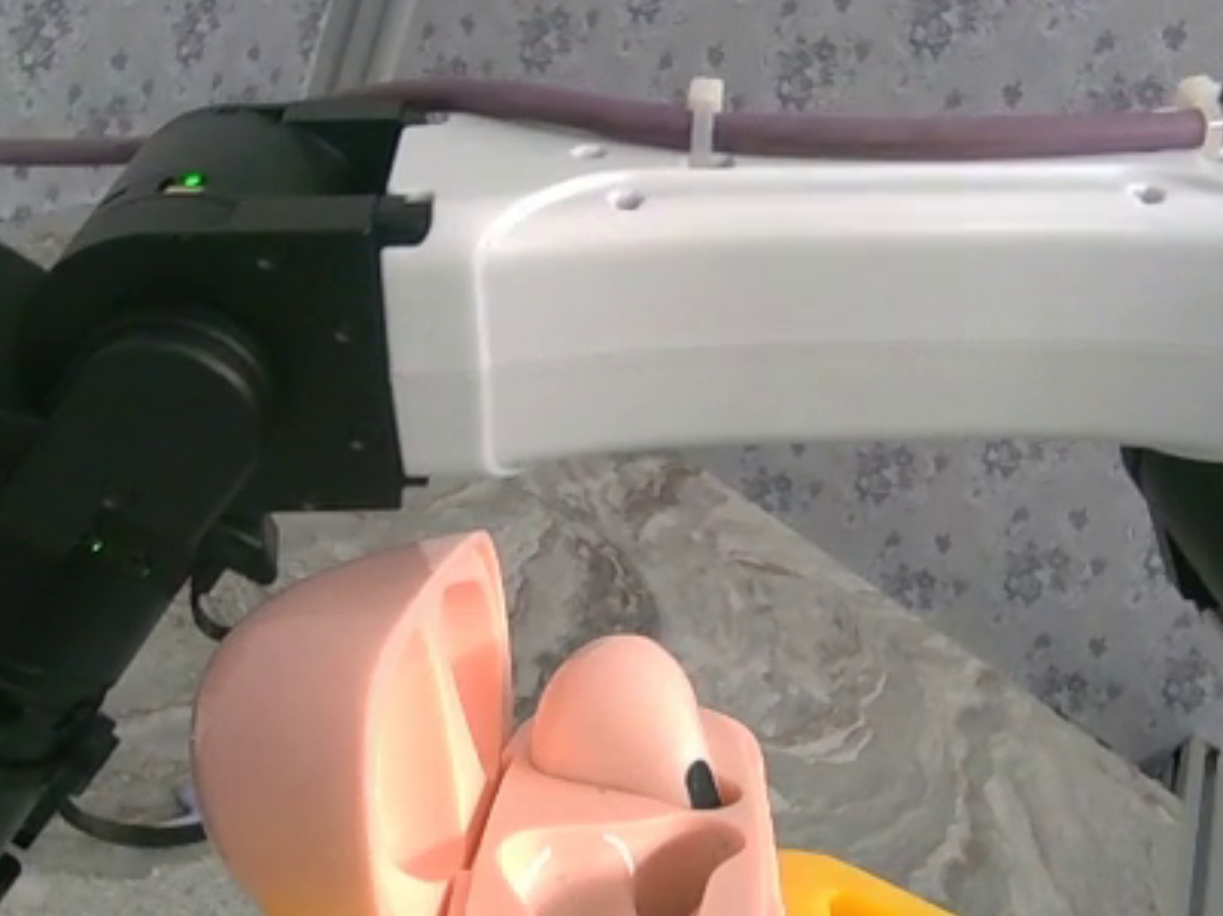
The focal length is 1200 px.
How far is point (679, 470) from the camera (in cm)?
75.7
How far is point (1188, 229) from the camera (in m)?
0.21
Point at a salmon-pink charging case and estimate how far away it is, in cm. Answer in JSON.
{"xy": [597, 914], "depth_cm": 7.7}
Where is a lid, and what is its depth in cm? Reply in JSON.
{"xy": [354, 701], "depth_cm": 6.7}
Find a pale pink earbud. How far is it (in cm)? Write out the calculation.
Position in the image: (619, 719)
Edges: (542, 694), (702, 730)
Size in the image = sqrt((702 - 542)^2 + (730 - 694)^2) = 164 px
Real size: about 1.2 cm
Depth = focal length * real size / size in the image = 1200 * 1.2 / 164 = 8.8 cm
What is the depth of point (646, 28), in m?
0.77
